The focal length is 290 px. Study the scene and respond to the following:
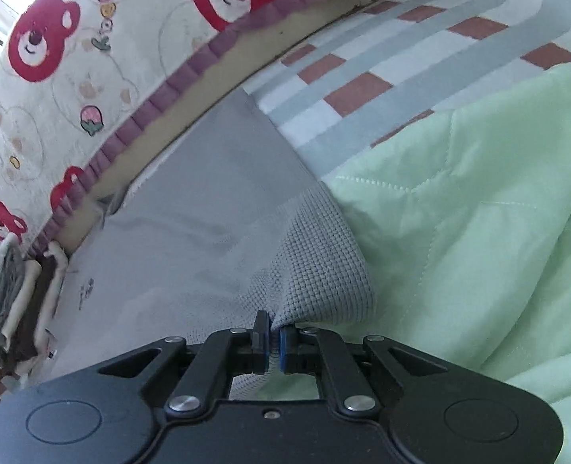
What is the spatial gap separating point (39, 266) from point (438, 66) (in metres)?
1.005

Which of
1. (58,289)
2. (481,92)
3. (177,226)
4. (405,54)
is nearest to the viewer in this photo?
(481,92)

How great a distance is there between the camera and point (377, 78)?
0.975 feet

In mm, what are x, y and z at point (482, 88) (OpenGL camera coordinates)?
(179, 133, -202)

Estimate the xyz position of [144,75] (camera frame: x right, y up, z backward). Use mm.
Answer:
(-290, 336, -512)

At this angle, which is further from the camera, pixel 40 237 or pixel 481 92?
pixel 40 237

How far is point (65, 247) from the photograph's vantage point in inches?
29.45

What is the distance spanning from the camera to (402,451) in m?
0.039

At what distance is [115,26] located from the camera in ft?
1.378

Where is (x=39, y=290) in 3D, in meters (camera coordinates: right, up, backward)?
(-0.680, -0.150, -0.601)

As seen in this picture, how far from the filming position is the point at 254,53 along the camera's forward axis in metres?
0.542

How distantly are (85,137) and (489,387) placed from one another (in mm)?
773

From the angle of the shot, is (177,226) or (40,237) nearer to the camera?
(177,226)

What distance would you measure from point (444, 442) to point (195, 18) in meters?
0.659

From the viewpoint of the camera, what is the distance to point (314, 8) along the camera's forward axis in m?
0.494

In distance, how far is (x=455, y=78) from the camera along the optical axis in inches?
8.98

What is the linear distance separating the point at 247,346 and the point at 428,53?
35.7 cm

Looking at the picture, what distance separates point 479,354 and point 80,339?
54.6 cm

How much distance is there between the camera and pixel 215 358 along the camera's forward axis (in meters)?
0.075

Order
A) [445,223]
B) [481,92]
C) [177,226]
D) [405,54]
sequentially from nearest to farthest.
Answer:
1. [445,223]
2. [481,92]
3. [405,54]
4. [177,226]

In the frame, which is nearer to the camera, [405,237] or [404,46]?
[405,237]

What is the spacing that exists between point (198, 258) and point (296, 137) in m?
0.170

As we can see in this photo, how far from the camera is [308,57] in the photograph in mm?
452
